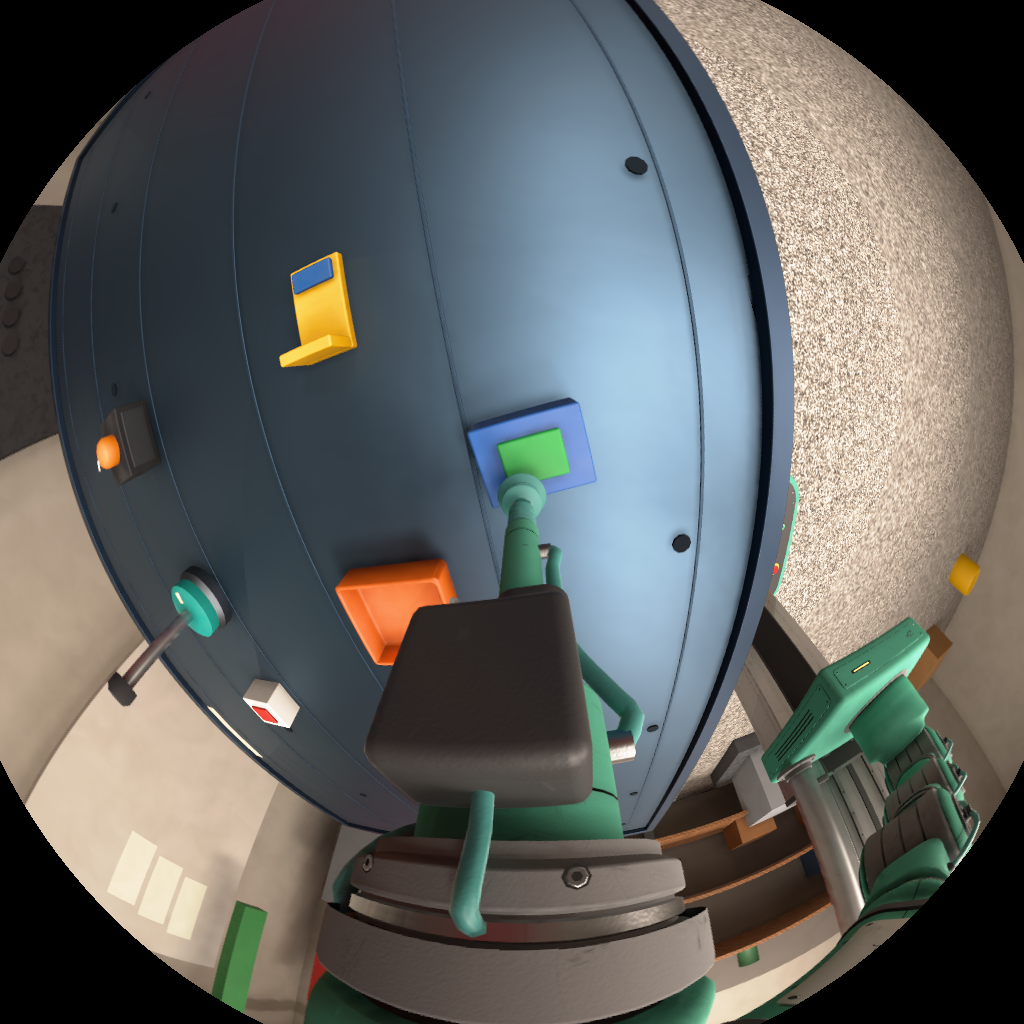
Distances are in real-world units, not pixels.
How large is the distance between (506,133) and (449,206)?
0.301 ft

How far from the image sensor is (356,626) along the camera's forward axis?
12.29 inches

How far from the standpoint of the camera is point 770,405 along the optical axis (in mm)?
234

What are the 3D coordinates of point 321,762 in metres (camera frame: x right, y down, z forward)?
(-0.452, 0.594, 0.572)

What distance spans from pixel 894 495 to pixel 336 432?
2.458 m

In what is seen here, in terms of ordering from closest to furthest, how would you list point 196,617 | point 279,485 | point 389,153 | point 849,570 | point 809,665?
point 389,153 < point 279,485 < point 196,617 < point 809,665 < point 849,570

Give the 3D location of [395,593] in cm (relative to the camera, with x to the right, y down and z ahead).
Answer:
(-11.8, 8.3, 32.8)

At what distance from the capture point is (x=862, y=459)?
1.007 meters

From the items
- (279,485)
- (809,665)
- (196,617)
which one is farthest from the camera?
(809,665)

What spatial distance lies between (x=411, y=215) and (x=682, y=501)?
0.343 metres

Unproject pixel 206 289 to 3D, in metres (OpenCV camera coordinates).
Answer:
(-0.322, -0.235, 0.202)

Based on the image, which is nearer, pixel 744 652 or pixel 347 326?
pixel 347 326

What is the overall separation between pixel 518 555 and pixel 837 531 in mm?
1915

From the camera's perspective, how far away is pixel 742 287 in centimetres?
20.6

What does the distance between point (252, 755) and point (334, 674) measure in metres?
0.741

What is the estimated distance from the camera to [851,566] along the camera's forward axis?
4.094ft

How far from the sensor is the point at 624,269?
21.2 cm

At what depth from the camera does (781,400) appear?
0.228 metres

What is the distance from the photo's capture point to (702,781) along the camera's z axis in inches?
90.67

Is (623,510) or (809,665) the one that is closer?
(623,510)

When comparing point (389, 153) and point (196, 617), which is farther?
point (196, 617)

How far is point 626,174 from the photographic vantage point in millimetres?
172

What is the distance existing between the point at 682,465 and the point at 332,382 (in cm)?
31.3
